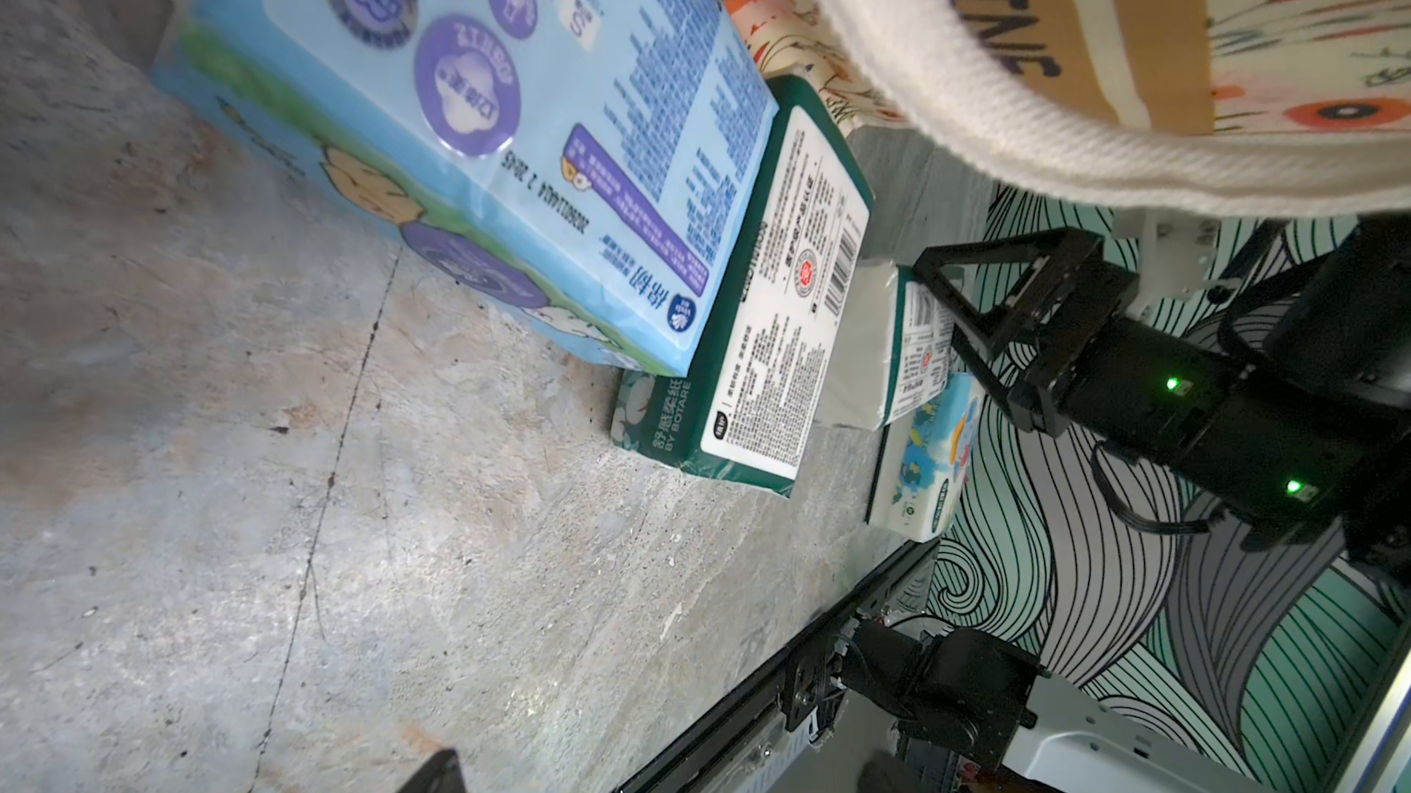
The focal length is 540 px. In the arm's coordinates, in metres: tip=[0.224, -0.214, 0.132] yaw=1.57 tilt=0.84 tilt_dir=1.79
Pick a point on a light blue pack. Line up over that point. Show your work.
Light blue pack: pixel (540, 117)
Spot straight below the gripper: (381, 545)
Offset right in the picture ≈ 0.029 m
Offset up in the picture ≈ 0.110 m
Picture right, in the arm's axes = (cos(yaw), sin(yaw)) = (cos(1.57), sin(1.57)) = (0.001, 1.000)
Picture up, in the arm's axes = (-sin(yaw), cos(yaw)) = (-1.000, 0.001)
Move = offset right × picture right + offset up × picture up = 0.029 × (0.001, 1.000) + 0.110 × (-1.000, 0.001) = (-0.110, 0.029) m
New position = tip + move = (0.224, -0.214) + (-0.110, 0.029) = (0.114, -0.185) m
Length of the move = √((-0.110)² + 0.029²) = 0.114 m
Lined up already (within 0.02 m)? 0.114 ≥ 0.02, so no
